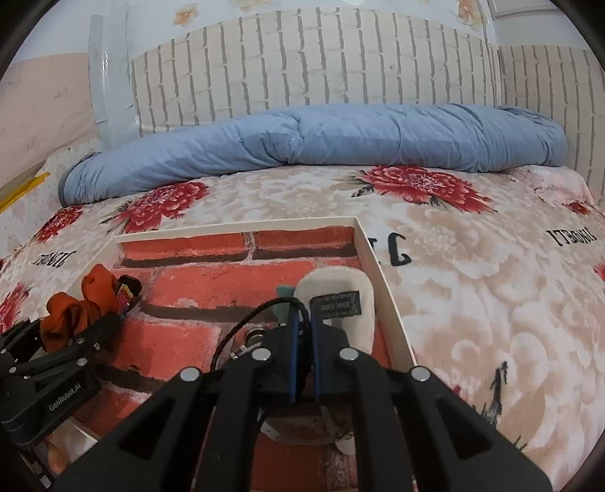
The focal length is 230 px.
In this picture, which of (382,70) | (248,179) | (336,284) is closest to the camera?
(336,284)

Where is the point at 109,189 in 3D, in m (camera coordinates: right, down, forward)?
(-0.635, -0.195, 0.548)

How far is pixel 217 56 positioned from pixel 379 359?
1124mm

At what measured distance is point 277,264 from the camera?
0.240 metres

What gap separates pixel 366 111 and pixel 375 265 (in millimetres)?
562

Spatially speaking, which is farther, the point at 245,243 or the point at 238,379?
the point at 245,243

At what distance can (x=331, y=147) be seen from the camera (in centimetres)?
51.2

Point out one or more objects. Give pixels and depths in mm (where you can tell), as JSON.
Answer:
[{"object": "rolled blue quilt", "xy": [321, 139], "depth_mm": 508}, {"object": "scrunchie", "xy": [87, 298]}, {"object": "black cord bracelet", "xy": [245, 321]}, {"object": "floral bedspread", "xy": [472, 302], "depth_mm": 171}, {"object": "black label", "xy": [336, 298], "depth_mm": 144}]

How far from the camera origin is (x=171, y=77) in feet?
2.355

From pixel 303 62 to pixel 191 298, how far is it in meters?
0.960

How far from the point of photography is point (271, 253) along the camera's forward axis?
0.258 metres

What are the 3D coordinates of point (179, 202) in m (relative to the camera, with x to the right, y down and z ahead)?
(-0.262, -0.097, 0.437)

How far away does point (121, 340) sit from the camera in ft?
0.506

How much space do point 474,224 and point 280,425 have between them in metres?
0.333

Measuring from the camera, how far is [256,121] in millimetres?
534

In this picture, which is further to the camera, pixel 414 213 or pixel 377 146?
pixel 377 146

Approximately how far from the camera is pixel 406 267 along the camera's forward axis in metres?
0.225

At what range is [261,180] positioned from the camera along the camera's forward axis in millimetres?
483
